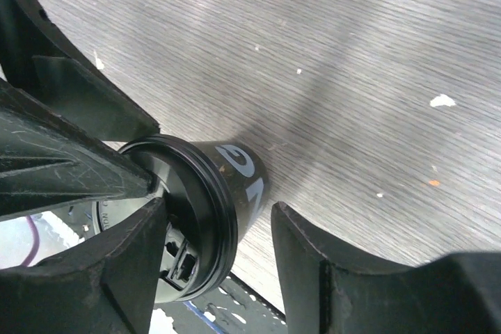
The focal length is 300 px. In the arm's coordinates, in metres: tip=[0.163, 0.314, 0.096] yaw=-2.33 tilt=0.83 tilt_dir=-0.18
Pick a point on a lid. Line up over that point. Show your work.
Lid: pixel (208, 202)
Going straight down, the gripper lands at: (218, 207)
Offset right in the image ≈ -0.001 m
Offset up in the image ≈ 0.004 m
Image right, in the arm's axes = (cos(yaw), sin(yaw)) = (cos(-2.33), sin(-2.33)) = (-0.688, -0.725)
Image up, in the arm's axes = (-sin(yaw), cos(yaw)) = (0.725, -0.688)
Move = offset right * image right + offset up * image up = -0.001 * (-0.688, -0.725) + 0.004 * (0.725, -0.688) = (0.004, -0.002) m
New position = tip + move = (0.163, 0.314) + (0.004, -0.002) = (0.167, 0.312) m
Length of the move = sqrt(0.004^2 + (-0.002)^2) = 0.004 m
Lined up to begin with (within 0.02 m)? 0.004 < 0.02, so yes
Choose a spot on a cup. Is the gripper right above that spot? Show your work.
Cup: pixel (243, 174)
Going straight down, the gripper lands at: (218, 207)
Offset right in the image ≈ -0.005 m, ignoring height (the point only appears right of the landing spot because of the viewpoint)
Offset up in the image ≈ 0.009 m
Image right, in the arm's axes = (cos(yaw), sin(yaw)) = (cos(-2.33), sin(-2.33)) = (-0.688, -0.725)
Image up, in the arm's axes = (-sin(yaw), cos(yaw)) = (0.725, -0.688)
Move = offset right * image right + offset up * image up = -0.005 * (-0.688, -0.725) + 0.009 * (0.725, -0.688) = (0.010, -0.003) m
New position = tip + move = (0.163, 0.314) + (0.010, -0.003) = (0.173, 0.311) m
Length of the move = sqrt(0.010^2 + (-0.003)^2) = 0.010 m
Lined up (within 0.02 m)? 0.010 < 0.02, so yes
